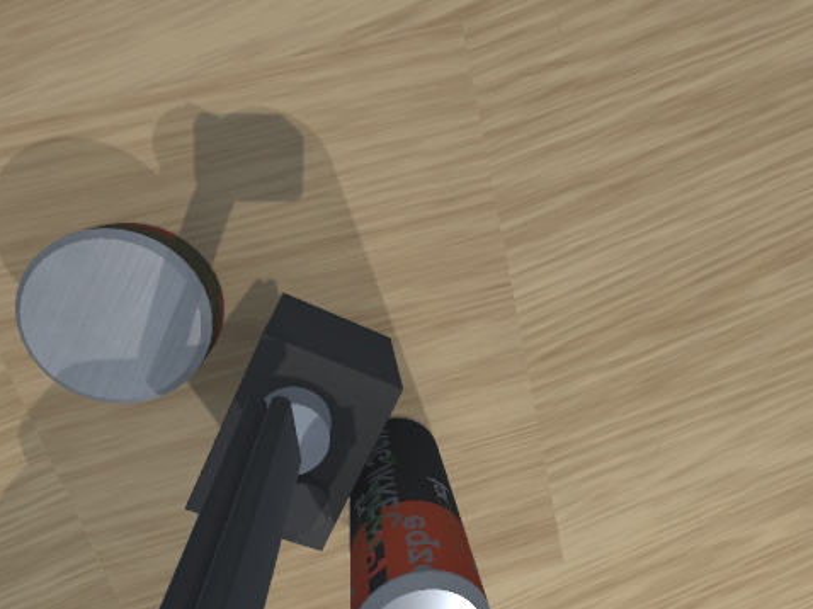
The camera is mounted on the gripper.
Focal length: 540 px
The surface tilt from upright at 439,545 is 0°.
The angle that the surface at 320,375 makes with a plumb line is 90°.
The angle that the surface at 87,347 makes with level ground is 0°.
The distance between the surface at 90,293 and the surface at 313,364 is 0.11 m.
